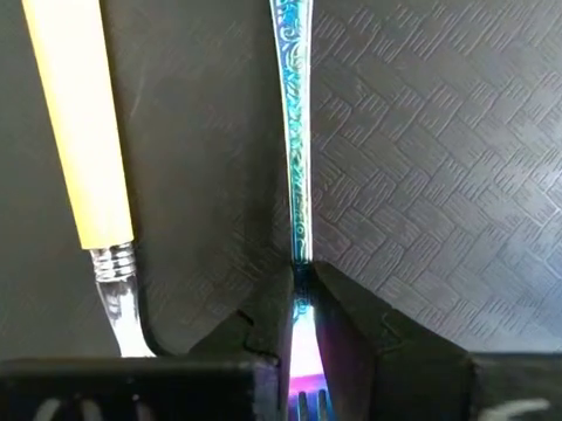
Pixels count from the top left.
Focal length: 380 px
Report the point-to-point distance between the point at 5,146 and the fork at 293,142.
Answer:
76 mm
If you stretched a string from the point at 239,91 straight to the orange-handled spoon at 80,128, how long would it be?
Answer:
42 mm
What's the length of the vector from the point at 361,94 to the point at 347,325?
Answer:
67 mm
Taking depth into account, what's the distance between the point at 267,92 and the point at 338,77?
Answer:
21 mm
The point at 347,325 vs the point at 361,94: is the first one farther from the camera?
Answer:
No
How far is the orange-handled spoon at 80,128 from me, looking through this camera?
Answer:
91 mm
